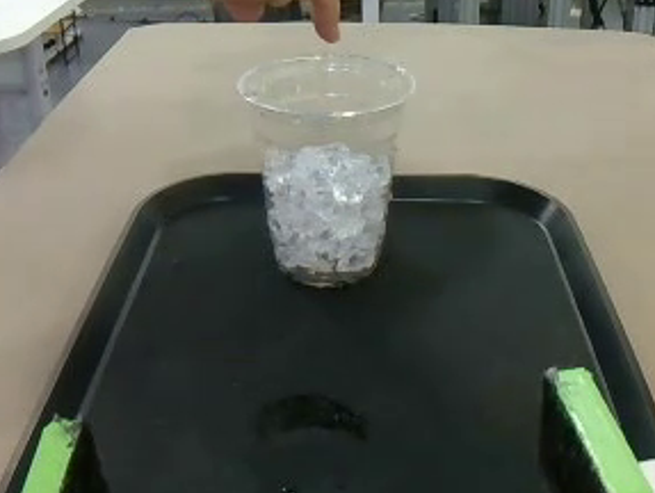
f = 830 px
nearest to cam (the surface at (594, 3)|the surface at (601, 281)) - the surface at (601, 281)
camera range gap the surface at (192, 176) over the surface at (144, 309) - 9.5 centimeters
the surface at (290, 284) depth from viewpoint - 45.3 centimeters
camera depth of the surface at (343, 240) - 42.6 centimeters
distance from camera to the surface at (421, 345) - 40.4 centimeters
